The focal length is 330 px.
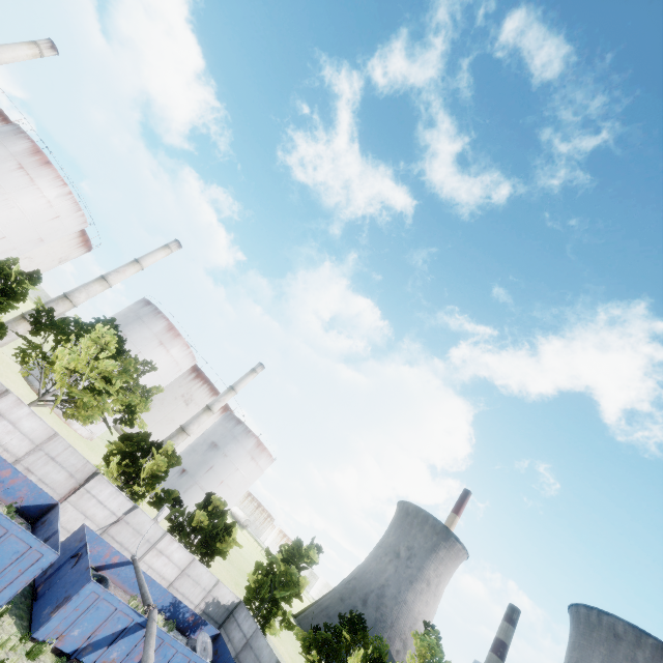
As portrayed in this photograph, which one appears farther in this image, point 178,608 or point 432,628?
point 432,628

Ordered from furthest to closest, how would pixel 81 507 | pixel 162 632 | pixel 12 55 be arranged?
pixel 12 55 → pixel 81 507 → pixel 162 632

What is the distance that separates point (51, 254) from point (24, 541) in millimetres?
89039

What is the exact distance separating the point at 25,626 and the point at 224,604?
49.4 feet

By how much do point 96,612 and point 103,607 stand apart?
223mm

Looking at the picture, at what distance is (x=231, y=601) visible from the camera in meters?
24.2

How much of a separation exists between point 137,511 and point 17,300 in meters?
14.5

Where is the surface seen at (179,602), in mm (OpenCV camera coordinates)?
(-8727, 15578, 19062)

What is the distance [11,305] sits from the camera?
64.4ft

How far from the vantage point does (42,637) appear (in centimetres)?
1188

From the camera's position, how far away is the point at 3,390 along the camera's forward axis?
16.0 meters

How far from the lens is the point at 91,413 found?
22.2m

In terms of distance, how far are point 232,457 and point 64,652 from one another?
147ft

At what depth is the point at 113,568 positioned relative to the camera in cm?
1691

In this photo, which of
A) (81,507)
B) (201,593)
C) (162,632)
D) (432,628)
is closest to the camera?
(162,632)

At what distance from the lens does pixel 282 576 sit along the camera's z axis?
26828 millimetres

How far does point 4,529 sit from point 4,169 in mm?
43345

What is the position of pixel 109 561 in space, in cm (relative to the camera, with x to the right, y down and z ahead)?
(-1124, 1166, 1677)

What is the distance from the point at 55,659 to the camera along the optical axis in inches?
464

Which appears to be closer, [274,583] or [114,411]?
[114,411]

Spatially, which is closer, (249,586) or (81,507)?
(81,507)

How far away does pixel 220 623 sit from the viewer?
23.7 metres

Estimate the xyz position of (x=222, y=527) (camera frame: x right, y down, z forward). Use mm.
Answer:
(-8747, 15711, 26531)
